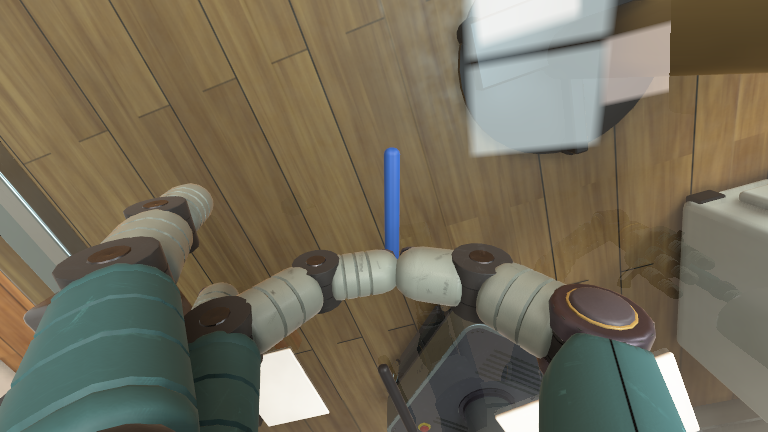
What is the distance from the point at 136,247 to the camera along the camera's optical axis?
0.348ft

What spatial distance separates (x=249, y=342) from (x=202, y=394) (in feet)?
0.092

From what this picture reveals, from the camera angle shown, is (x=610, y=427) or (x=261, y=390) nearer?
(x=610, y=427)

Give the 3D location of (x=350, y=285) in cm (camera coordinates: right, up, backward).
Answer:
(-1.8, -3.7, -16.2)

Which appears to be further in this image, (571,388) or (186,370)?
(571,388)

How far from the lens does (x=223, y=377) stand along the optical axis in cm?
10.1

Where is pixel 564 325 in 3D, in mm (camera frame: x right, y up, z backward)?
(68, -41, -114)

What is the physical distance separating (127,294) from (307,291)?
0.251ft

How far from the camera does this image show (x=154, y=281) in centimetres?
9.3

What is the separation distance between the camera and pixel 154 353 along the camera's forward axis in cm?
6.7

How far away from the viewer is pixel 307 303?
0.148 metres

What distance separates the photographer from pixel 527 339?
12.9 cm

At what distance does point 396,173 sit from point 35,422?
23.1cm

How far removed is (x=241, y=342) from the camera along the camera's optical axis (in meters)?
0.117

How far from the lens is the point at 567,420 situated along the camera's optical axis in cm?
8.5

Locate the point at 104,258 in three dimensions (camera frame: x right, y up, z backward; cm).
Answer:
(-9.1, -1.4, -9.9)

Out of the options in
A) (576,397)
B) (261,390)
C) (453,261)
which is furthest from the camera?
(261,390)

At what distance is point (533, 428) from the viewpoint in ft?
1.309

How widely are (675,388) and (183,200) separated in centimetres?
54.5

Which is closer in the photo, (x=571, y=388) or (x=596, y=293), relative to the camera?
(x=571, y=388)

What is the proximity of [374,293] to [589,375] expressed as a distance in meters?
0.103

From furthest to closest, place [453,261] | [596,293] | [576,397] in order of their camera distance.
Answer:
1. [453,261]
2. [596,293]
3. [576,397]

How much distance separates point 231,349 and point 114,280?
4.5cm
